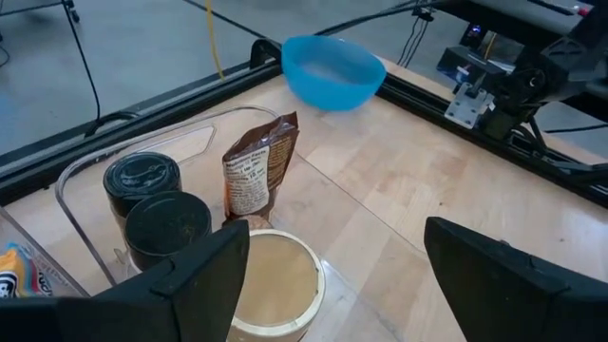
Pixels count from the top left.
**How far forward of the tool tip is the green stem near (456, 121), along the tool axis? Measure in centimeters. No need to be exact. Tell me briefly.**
I can't answer that: there isn't a green stem in the photo.

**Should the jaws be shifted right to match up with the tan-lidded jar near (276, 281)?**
No

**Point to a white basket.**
There isn't a white basket in this view.

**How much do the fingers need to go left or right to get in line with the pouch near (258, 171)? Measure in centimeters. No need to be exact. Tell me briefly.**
5 cm left.

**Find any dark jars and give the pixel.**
(157, 201)

